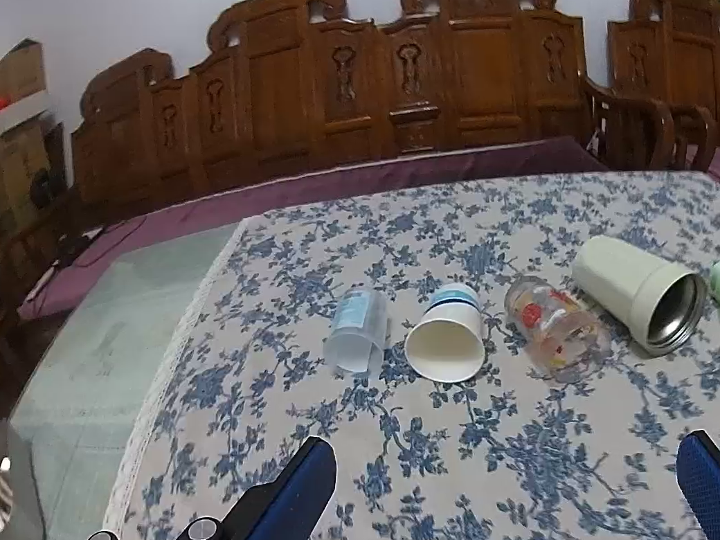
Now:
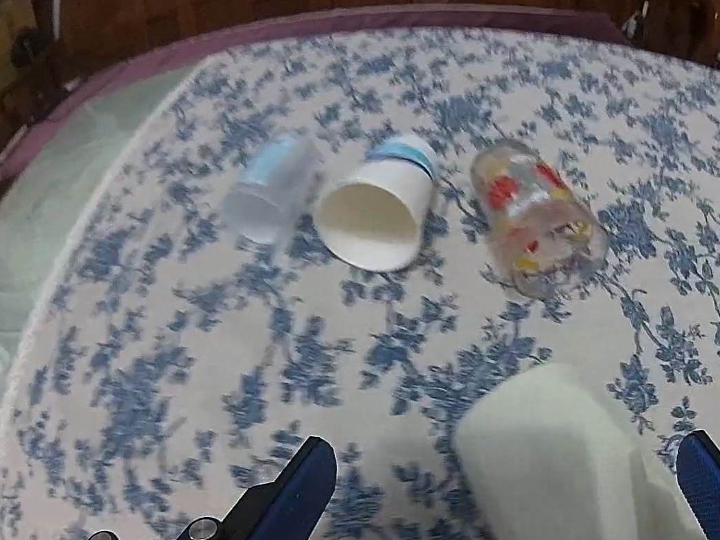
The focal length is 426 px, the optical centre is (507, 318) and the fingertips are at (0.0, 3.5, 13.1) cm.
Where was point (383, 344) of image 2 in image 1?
[470, 429]
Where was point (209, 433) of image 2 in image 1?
[348, 505]
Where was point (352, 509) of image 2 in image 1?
[471, 536]
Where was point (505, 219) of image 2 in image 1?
[539, 333]
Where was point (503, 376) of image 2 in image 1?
[557, 436]
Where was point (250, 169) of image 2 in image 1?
[342, 318]
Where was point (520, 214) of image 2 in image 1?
[548, 328]
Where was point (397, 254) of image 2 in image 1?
[468, 368]
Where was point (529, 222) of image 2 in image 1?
[553, 333]
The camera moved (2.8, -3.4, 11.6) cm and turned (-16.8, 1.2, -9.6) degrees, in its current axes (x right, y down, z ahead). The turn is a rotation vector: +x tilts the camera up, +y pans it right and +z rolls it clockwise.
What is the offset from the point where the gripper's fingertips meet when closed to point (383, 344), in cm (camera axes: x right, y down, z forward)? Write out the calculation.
In image 1: (470, 429)
Lens distortion: small
Without the rotation = (470, 429) rotated by (16.8, -1.2, 9.6) degrees = (455, 294)
Shift in x = 455 − 383 = 72 px
Pixels from centre = 455 − 507 = -52 px
Depth = (focal length × move right − pixels from centre × move ahead) ÷ shift = (426 × 2.8 − (-52) × 11.6) ÷ 72 = (1192.8 − (-603.2)) ÷ 72 = 1796 ÷ 72 = 24.9 cm
Right of the camera ≈ -7.5 cm
Down from the camera ≈ 1.6 cm
From the fingertips = (right, down, depth) − fingertips = (-7.5, 1.6, 24.9) − (0.0, 3.5, 13.1) = (-7.5, -1.9, 11.8) cm
If I closed now, would that point be between the fingertips? no
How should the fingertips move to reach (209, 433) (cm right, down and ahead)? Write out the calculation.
In image 1: (348, 505)
Lens distortion: too large to triangulate
Depth ≈ 19.6 cm
Right of the camera ≈ -17.3 cm
Down from the camera ≈ 6.7 cm
From the fingertips = (right, down, depth) − fingertips = (-17.3, 6.7, 19.6) − (0.0, 3.5, 13.1) = (-17.3, 3.2, 6.5) cm
If I closed now, would that point be between the fingertips? no
